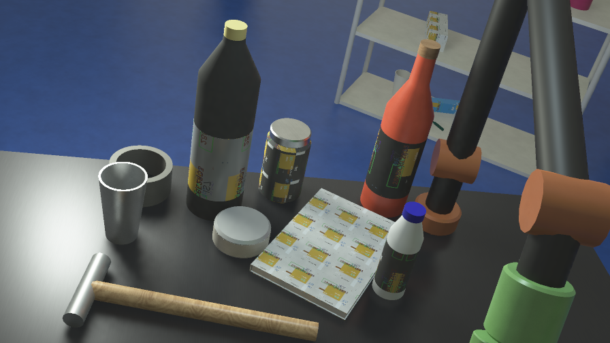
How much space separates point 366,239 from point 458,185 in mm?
170

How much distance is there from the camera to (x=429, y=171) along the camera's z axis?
2622 mm

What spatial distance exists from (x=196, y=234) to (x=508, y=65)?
1.943 metres

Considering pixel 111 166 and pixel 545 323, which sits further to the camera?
pixel 111 166

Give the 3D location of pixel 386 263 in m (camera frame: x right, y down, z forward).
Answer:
(0.114, 0.128, 0.998)

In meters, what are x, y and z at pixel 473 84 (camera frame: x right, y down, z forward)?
(0.243, -0.126, 1.027)

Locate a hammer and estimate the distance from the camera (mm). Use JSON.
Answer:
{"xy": [174, 305], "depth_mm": 922}

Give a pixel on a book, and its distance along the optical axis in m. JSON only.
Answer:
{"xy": [326, 253], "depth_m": 1.063}

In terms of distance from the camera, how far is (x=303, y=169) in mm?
1135

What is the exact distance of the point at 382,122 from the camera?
110.8 cm

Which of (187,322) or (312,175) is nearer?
(187,322)

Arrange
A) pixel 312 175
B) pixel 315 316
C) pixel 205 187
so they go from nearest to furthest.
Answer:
pixel 315 316 → pixel 205 187 → pixel 312 175

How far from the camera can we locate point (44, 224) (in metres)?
1.030

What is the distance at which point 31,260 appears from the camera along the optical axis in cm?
97.2

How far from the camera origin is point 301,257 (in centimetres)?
104.7

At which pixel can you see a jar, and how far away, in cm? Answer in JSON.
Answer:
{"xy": [284, 160], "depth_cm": 110.4}

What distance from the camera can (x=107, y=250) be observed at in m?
1.010

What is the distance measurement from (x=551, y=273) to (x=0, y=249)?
722 mm

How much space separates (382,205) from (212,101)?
13.85 inches

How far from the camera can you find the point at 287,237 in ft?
3.531

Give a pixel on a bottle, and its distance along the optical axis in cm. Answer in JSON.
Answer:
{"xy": [399, 253], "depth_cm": 97.6}
